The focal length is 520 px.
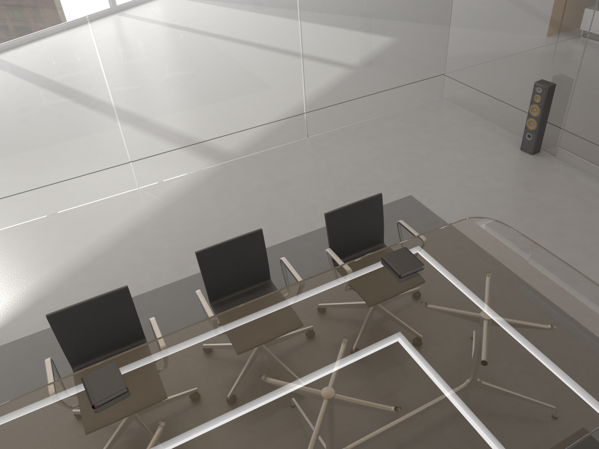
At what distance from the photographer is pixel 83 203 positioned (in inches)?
194

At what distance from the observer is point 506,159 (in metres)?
5.09

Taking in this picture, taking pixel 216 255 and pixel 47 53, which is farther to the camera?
pixel 47 53

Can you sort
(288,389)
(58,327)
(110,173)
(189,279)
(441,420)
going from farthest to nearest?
(110,173) → (189,279) → (58,327) → (288,389) → (441,420)

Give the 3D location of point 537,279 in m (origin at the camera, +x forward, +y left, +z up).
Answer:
(2.73, -1.25, -0.29)

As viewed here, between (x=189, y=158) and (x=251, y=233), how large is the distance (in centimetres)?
236

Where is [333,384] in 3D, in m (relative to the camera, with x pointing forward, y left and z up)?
(2.29, -0.15, -0.71)

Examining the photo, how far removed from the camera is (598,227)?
13.7 feet

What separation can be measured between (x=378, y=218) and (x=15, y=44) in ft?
10.1

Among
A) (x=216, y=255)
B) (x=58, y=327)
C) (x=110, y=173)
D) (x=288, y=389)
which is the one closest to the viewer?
(x=288, y=389)

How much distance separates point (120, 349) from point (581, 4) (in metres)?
4.45

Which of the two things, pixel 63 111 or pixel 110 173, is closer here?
pixel 63 111

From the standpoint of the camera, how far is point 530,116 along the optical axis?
496cm

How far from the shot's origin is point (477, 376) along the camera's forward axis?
2.28 metres

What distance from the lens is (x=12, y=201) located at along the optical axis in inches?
181

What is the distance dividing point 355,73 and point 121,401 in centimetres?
429

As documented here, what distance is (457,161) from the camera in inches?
201

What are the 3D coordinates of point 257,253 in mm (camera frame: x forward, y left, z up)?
(3155, 254, -176)

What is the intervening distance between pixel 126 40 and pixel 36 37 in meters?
0.67

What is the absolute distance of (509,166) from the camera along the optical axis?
4976 mm

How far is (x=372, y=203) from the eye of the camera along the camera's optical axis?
332 centimetres

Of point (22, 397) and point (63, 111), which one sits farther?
point (63, 111)

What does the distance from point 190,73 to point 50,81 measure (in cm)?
118
